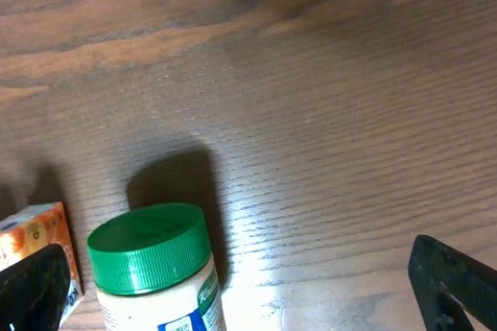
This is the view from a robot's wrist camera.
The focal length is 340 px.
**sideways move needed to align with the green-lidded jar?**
left 3.9 cm

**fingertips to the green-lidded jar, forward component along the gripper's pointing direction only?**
around 5.2 cm

